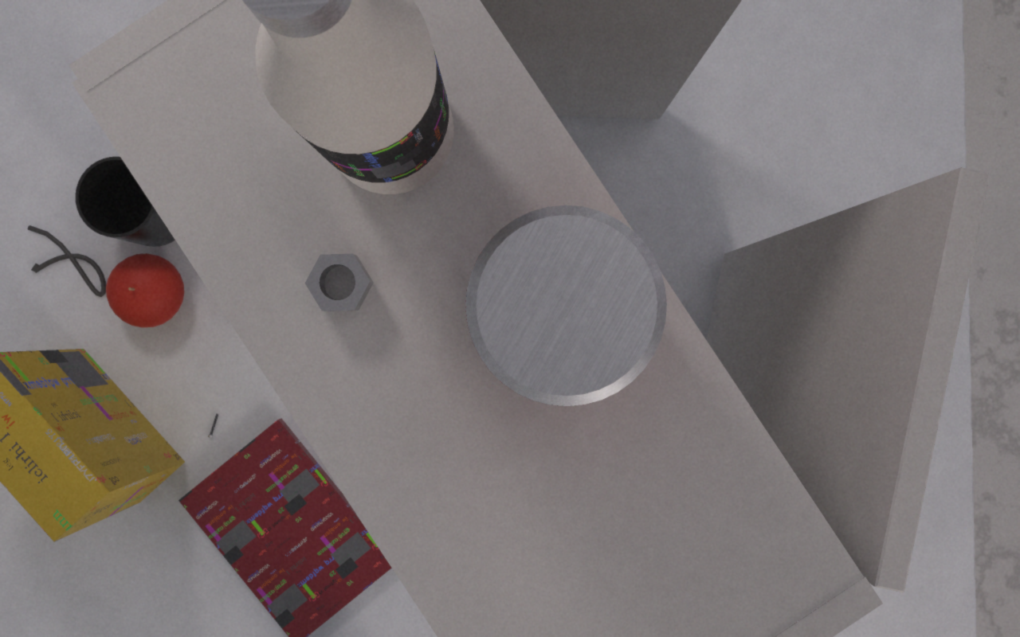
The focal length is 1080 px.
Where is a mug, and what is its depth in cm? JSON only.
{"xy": [119, 205], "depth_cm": 106.8}
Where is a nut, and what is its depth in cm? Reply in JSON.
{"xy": [320, 275], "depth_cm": 49.1}
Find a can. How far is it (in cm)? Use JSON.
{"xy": [566, 305], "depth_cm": 39.4}
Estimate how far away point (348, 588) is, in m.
1.053
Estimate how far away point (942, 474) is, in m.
1.069
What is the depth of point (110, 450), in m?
0.935
